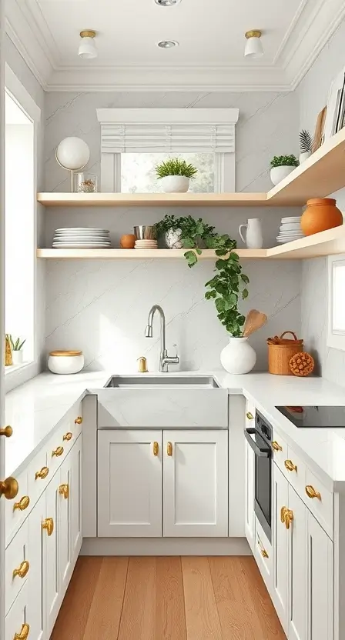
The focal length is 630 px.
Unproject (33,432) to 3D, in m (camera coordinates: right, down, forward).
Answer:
(-0.48, 0.39, 2.14)

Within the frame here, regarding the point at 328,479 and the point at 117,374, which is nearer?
the point at 328,479

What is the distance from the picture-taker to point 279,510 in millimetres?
2311

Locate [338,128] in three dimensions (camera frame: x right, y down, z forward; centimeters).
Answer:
(66, -76, 248)

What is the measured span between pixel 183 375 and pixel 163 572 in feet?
3.63

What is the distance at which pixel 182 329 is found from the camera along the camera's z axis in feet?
12.7

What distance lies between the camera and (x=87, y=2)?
292 centimetres

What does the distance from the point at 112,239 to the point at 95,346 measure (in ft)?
2.19

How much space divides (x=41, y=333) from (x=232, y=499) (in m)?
1.49

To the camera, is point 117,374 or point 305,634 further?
point 117,374

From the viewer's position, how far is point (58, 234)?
144 inches

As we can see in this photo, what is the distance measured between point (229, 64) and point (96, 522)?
105 inches

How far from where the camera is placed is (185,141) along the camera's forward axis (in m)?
3.82

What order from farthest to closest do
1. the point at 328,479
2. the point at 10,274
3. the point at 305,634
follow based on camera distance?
the point at 10,274
the point at 305,634
the point at 328,479

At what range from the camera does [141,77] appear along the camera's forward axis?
375 centimetres

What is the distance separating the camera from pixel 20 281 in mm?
3494

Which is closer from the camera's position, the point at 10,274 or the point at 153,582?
the point at 153,582

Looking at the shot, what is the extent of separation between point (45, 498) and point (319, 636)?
39.0 inches

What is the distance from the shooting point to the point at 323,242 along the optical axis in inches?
93.8

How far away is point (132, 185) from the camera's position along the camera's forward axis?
3.85 metres

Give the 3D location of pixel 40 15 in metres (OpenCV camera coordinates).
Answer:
(-0.63, -1.46, 3.01)

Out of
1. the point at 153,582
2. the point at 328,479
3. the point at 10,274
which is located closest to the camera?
the point at 328,479

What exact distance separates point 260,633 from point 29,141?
2698 millimetres
